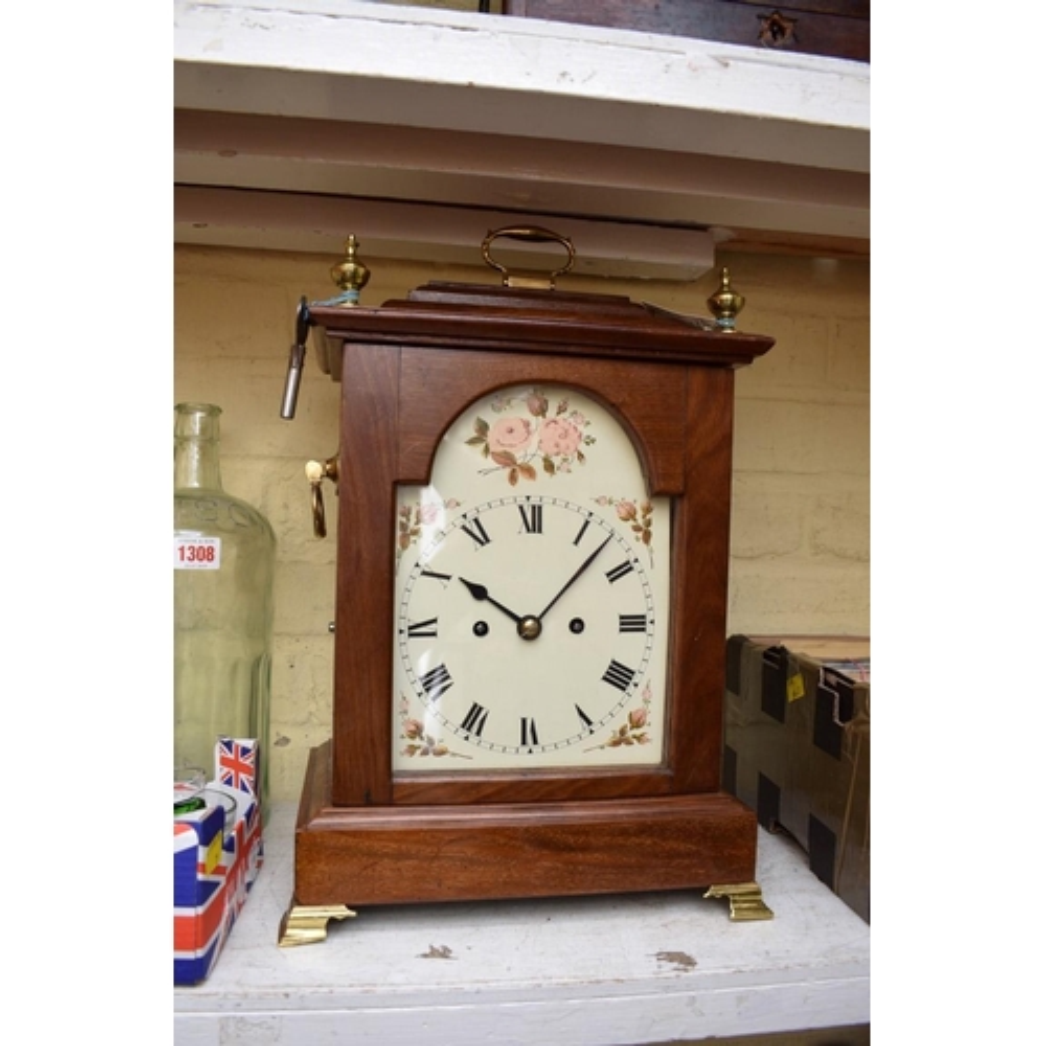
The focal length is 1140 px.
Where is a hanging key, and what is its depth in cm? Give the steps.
Location: (296, 360)
Opposite edges: (285, 419), (306, 300)
Apparent span = √((306 - 285)² + (419 - 300)²) = 121 px
Physical span ≈ 8.3 cm
Distance from the camera = focal length · physical span / apparent span = 1140 · 8.3 / 121 = 78.2 cm
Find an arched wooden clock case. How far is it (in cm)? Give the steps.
Location: (519, 804)
Opposite edges: (507, 892), (538, 296)
Apparent span = √((538 - 507)² + (892 - 296)²) = 597 px
Physical span ≈ 37.9 cm
Distance from the camera = focal length · physical span / apparent span = 1140 · 37.9 / 597 = 72.4 cm
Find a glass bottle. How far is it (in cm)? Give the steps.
Location: (216, 605)
Opposite edges: (203, 404), (262, 810)
Apparent span = √((262 - 203)² + (810 - 404)²) = 410 px
Physical span ≈ 32.2 cm
Distance from the camera = focal length · physical span / apparent span = 1140 · 32.2 / 410 = 89.5 cm
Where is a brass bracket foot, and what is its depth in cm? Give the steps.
Location: (310, 923)
Opposite edges: (281, 934), (348, 908)
Apparent span = √((348 - 281)² + (934 - 908)²) = 72 px
Physical span ≈ 4.4 cm
Distance from the camera = focal length · physical span / apparent span = 1140 · 4.4 / 72 = 69.7 cm
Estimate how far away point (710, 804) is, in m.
0.747
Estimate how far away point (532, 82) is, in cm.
68.6
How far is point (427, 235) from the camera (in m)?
0.926
